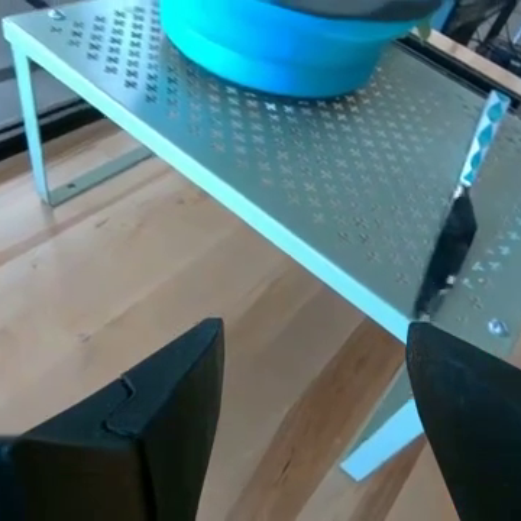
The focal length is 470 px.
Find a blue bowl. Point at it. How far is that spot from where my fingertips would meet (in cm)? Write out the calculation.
Where the fingertips would meet: pixel (314, 346), depth ≈ 11.0 cm
Blue bowl: pixel (288, 52), depth ≈ 23.6 cm
Forward = object depth − fingertip depth = 23.6 − 11.0 = 12.6 cm
Right of the fingertips ≈ -0.1 cm
Down from the fingertips ≈ -12.6 cm
Total distance = √(forward² + right² + down²) = √(12.6² + (-0.1)² + (-12.6)²) = 17.8 cm
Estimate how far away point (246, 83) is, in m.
0.259
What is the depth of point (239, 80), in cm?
25.8
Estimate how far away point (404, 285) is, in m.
0.208
